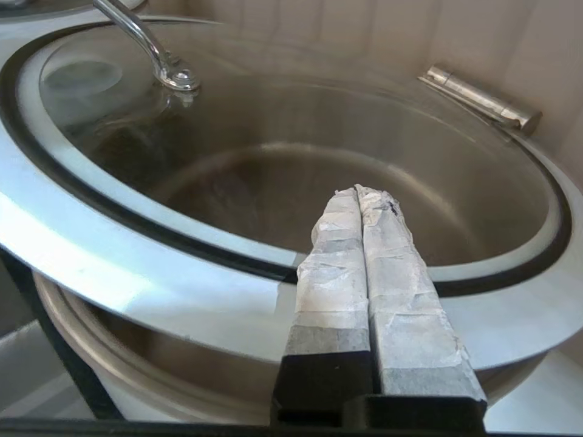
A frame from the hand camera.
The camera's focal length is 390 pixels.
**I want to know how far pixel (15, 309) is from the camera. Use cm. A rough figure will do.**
31 cm

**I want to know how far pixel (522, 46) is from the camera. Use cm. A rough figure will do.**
31 cm

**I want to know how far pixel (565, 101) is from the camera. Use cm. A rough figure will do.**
30 cm

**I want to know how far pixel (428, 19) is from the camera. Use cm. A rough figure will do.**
37 cm

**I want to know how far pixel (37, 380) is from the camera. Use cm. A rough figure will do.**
27 cm

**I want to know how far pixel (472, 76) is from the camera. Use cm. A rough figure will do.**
36 cm

